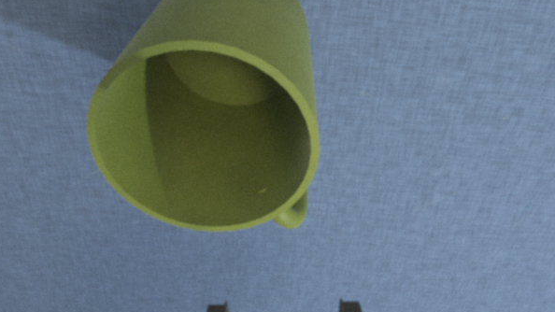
### How much distance separates the camera from the mug at pixel (212, 112), in centimeters? Just the number.
25.2

### Estimate, in the real 3D scene, the distance from the mug at pixel (212, 112) to the spot at (135, 64). In centimeters, please. Just the number.
6.5

### Identify whichever of the spot at (27, 0) and the spot at (63, 181) lies farther from the camera.
spot at (63, 181)

### Is it the spot at (540, 295) or the spot at (135, 64) that's closer to the camera?
spot at (135, 64)

### distance camera the spot at (284, 58)
In centimeters, please. Just the number.
15.2

